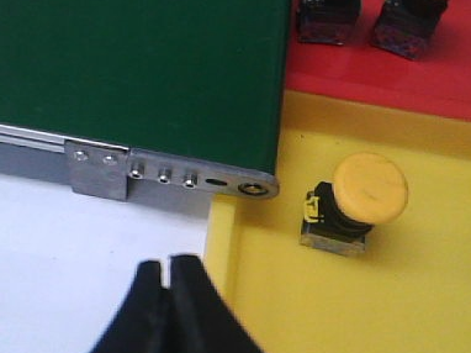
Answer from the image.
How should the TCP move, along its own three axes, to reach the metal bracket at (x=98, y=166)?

Left by 4.0 centimeters, down by 5.7 centimeters, forward by 20.4 centimeters

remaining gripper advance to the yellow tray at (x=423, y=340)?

18.6 centimeters

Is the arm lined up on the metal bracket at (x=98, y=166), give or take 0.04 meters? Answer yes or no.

No

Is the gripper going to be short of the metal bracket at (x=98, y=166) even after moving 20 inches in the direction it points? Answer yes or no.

No

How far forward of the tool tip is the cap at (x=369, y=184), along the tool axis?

17.8 centimeters

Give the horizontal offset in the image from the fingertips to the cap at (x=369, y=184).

Right by 9.8 centimeters

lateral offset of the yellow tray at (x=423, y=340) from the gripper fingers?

Right by 14.2 centimeters

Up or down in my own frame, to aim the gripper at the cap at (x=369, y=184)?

Down

